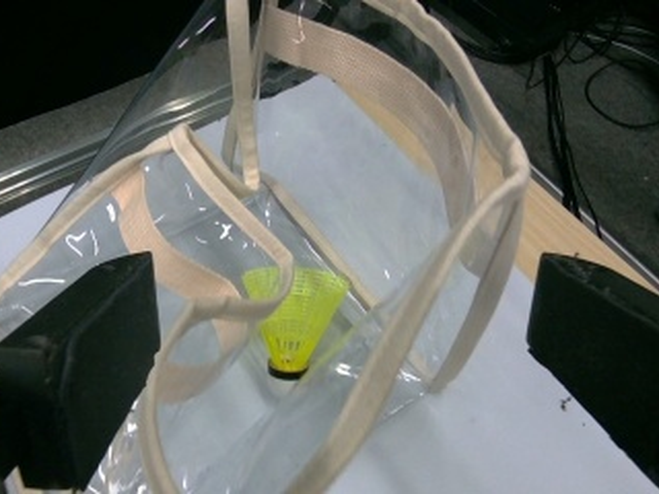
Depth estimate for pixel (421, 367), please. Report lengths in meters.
0.308 m
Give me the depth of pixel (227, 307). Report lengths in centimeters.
17.6 cm
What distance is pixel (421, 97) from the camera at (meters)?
0.229 m
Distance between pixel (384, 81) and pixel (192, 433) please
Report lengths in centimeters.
24.1 cm
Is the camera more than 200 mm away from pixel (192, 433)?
yes
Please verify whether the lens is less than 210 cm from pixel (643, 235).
yes
